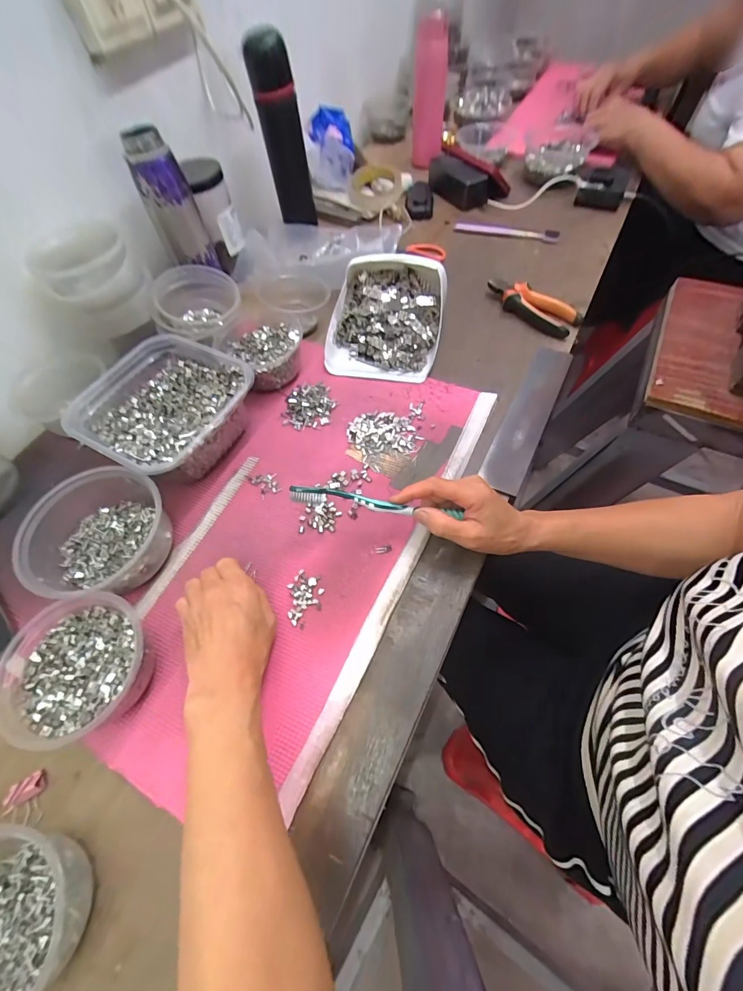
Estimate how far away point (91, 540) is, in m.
0.369
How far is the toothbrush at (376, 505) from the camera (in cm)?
37.9
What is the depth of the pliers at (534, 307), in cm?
58.5
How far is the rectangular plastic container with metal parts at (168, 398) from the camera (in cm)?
47.5
